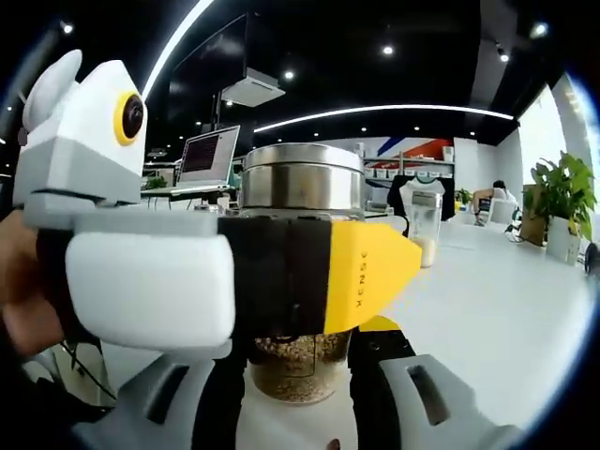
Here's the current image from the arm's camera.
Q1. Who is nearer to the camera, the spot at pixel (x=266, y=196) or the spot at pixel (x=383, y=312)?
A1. spot at pixel (x=266, y=196)

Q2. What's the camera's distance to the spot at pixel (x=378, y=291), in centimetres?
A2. 5.2

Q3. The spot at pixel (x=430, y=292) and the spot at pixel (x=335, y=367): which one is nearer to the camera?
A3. spot at pixel (x=335, y=367)

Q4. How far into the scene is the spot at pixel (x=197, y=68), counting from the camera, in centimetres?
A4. 58.6

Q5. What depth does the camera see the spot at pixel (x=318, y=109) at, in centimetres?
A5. 407.7

